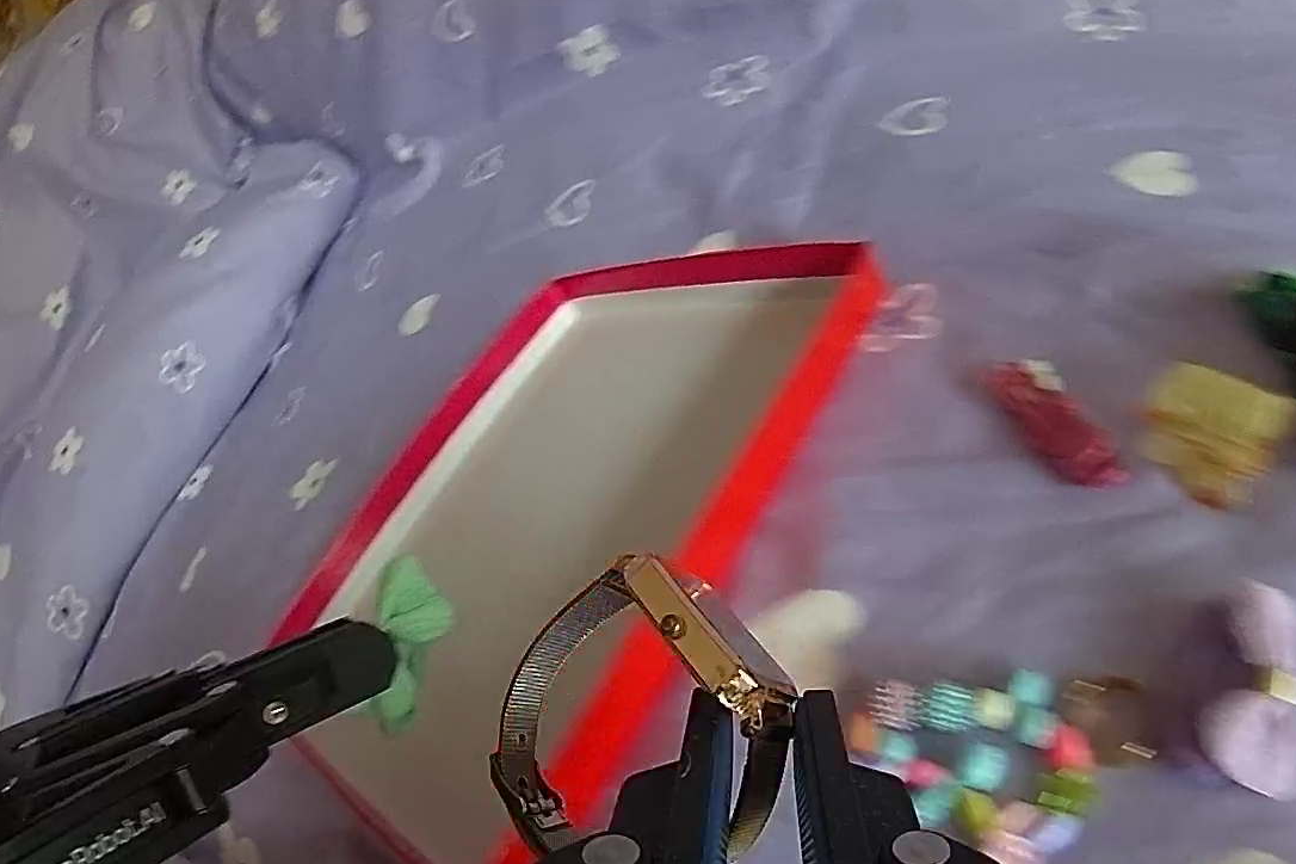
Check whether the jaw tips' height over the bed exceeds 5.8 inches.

No.

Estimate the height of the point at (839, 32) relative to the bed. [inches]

Its height is 1.5 inches.

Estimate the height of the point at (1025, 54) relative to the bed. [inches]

Its height is 0.6 inches.

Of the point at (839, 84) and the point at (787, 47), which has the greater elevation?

It's the point at (787, 47).

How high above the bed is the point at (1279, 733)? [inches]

Its height is 0.6 inches.

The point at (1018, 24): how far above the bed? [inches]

It's 1.1 inches up.

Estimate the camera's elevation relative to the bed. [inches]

It's 7.2 inches up.

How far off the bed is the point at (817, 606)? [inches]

It's 0.0 inches up.

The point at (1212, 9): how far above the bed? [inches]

It's 1.2 inches up.

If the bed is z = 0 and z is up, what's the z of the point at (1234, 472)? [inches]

Its height is 0.0 inches.

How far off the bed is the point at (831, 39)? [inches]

It's 1.4 inches up.

